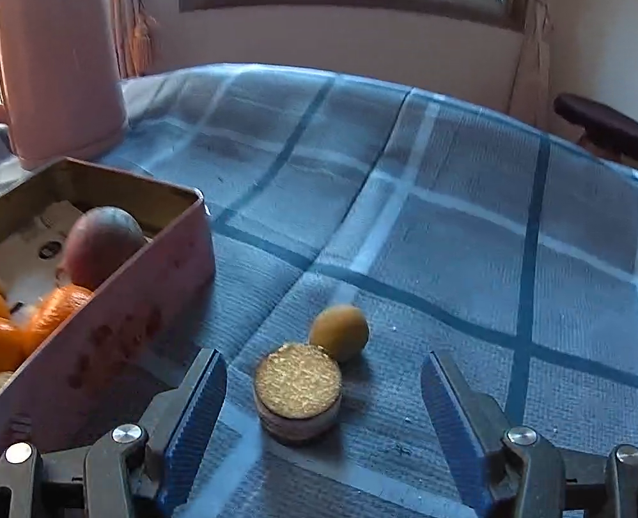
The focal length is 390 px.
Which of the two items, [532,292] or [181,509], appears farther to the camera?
[532,292]

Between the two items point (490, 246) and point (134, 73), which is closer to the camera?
point (490, 246)

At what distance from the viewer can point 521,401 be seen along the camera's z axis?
16.6 centimetres

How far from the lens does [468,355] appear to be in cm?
18.7

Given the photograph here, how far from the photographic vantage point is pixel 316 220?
0.872ft

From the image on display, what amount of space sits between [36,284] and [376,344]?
0.21 meters

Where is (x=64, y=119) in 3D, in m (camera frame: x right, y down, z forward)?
(-0.251, -0.137, 0.310)

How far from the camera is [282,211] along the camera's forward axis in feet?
0.90

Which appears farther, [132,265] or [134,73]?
[134,73]

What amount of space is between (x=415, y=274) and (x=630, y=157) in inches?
74.41

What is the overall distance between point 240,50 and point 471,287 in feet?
3.71

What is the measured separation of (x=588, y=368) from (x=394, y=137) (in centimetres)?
23.1

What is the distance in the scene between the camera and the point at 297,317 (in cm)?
20.2

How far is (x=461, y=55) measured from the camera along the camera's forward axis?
1612 mm

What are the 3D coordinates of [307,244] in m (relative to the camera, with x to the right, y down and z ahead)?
(-0.007, -0.009, 0.247)

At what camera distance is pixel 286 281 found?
0.22m

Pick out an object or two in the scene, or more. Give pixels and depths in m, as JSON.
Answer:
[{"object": "blue plaid tablecloth", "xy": [477, 230], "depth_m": 0.262}, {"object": "small yellow-brown fruit", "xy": [340, 332], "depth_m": 0.173}]

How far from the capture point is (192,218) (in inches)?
7.49
